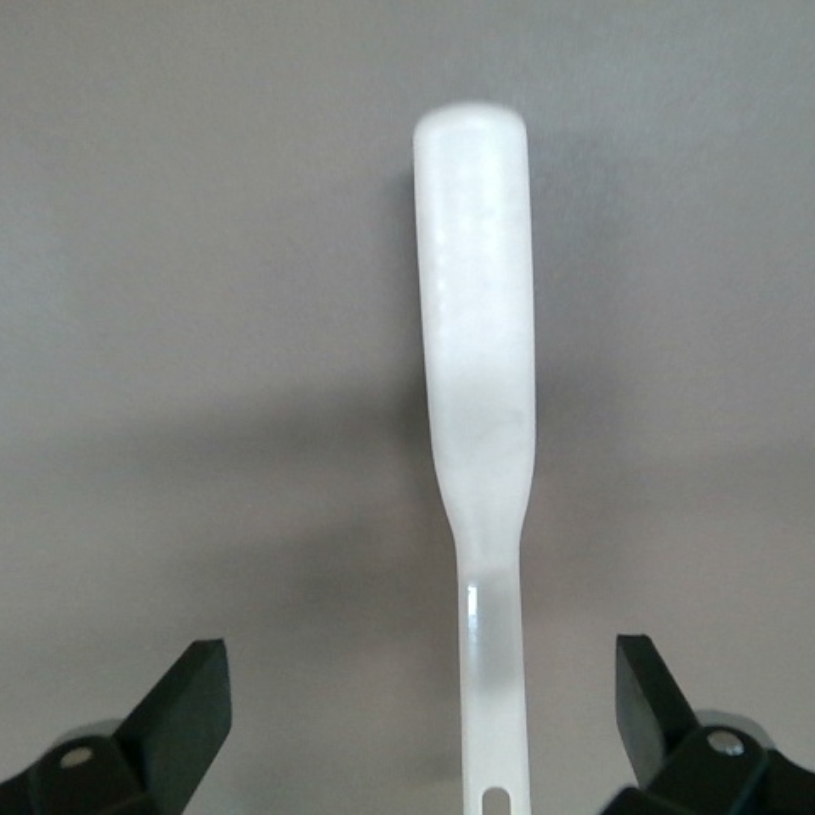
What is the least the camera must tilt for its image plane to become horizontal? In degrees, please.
14
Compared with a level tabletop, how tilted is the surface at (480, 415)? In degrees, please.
10
